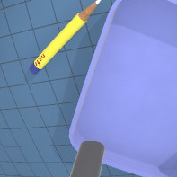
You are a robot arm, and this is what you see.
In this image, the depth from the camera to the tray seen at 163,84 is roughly 7.4 inches.
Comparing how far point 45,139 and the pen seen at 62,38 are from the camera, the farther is point 45,139.
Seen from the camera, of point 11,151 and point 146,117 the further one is point 11,151.
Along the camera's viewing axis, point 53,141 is 9.8 inches out.
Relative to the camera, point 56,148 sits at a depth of 9.9 inches.
